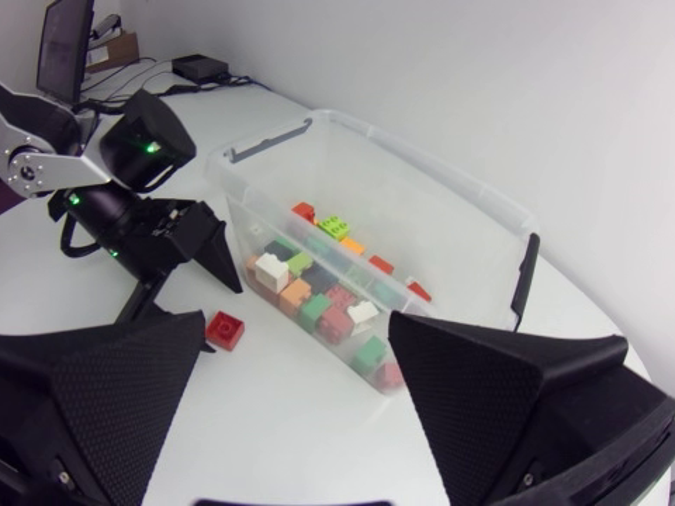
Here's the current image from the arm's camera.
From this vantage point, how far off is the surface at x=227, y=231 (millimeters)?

about 443 millimeters

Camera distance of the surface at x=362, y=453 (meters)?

about 0.27 meters

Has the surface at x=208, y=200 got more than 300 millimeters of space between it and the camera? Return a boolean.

true

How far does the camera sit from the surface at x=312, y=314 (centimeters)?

about 31 centimeters

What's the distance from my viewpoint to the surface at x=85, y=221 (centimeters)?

about 21 centimeters

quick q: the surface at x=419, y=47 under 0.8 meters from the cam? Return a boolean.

true

